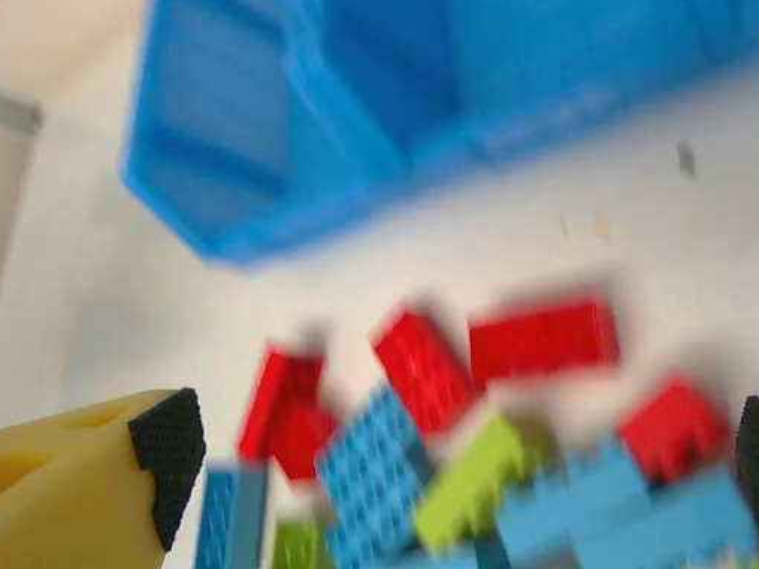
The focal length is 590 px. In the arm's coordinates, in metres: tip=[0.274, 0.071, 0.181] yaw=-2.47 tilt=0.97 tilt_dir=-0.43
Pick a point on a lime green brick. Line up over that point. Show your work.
Lime green brick: pixel (456, 508)
Where the gripper would land: (692, 427)
Offset right in the image ~ -0.099 m
Offset up in the image ~ -0.033 m
Image right, in the arm's axes = (cos(yaw), sin(yaw)) = (cos(-2.47), sin(-2.47)) = (-0.783, -0.622)
Image up, in the arm's axes = (-sin(yaw), cos(yaw)) = (0.622, -0.783)
Move = offset right * image right + offset up * image up = -0.099 * (-0.783, -0.622) + (-0.033) * (0.622, -0.783) = (0.057, 0.087) m
Target = tip + move = (0.274, 0.071) + (0.057, 0.087) = (0.331, 0.158) m
Length of the move = sqrt(0.057**2 + 0.087**2) = 0.104 m
Lined up to begin with (within 0.02 m)? 0.104 >= 0.02, so no
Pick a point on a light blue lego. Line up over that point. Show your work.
Light blue lego: pixel (233, 502)
Where the gripper would land: (692, 427)
Offset right in the image ~ -0.260 m
Offset up in the image ~ -0.043 m
Image right, in the arm's axes = (cos(yaw), sin(yaw)) = (cos(-2.47), sin(-2.47)) = (-0.783, -0.622)
Image up, in the arm's axes = (-sin(yaw), cos(yaw)) = (0.622, -0.783)
Move = offset right * image right + offset up * image up = -0.260 * (-0.783, -0.622) + (-0.043) * (0.622, -0.783) = (0.177, 0.195) m
Target = tip + move = (0.274, 0.071) + (0.177, 0.195) = (0.451, 0.266) m
Length of the move = sqrt(0.177**2 + 0.195**2) = 0.263 m
Lined up to begin with (within 0.02 m)? 0.263 >= 0.02, so no
